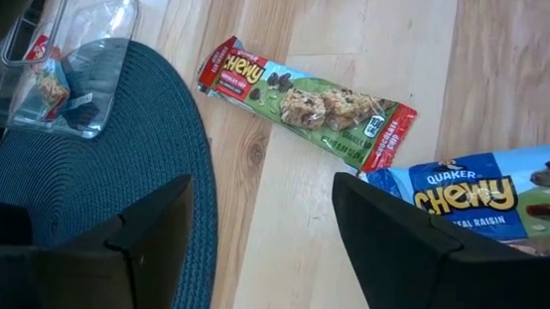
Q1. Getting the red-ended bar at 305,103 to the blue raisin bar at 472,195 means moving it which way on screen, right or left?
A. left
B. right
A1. B. right

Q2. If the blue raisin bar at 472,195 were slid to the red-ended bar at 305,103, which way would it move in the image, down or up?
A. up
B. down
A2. A. up

